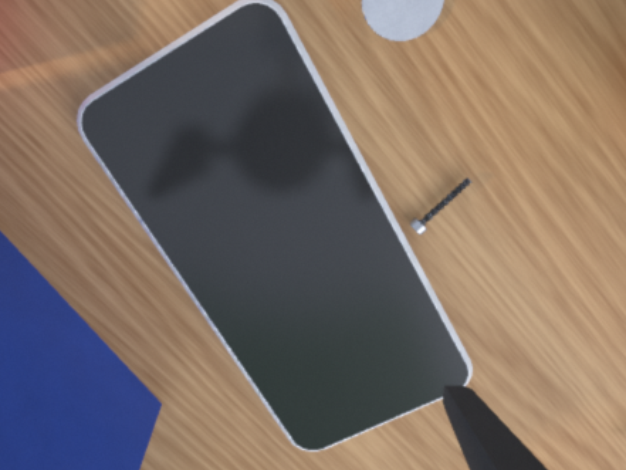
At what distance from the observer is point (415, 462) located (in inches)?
8.96

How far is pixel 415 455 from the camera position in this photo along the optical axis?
0.226 m

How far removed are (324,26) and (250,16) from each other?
0.023m

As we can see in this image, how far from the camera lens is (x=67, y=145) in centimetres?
17.7

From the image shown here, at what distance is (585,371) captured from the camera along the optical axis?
0.215 meters

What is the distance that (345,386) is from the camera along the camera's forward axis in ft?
0.670

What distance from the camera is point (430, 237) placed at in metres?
0.194

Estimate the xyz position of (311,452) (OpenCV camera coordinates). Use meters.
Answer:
(-0.001, 0.087, 0.224)

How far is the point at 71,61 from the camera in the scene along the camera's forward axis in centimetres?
16.8

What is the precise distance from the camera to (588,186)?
0.190 m

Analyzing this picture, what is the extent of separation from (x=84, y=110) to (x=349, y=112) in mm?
83

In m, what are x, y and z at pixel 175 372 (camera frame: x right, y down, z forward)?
(-0.053, 0.053, 0.209)

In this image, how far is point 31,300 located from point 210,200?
7.0cm

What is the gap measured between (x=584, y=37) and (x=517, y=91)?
0.077 feet

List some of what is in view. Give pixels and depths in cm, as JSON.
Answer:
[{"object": "phone", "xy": [276, 226], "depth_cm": 18.1}, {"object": "bolt", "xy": [439, 208], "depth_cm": 18.6}, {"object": "coin", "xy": [402, 3], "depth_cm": 16.5}]
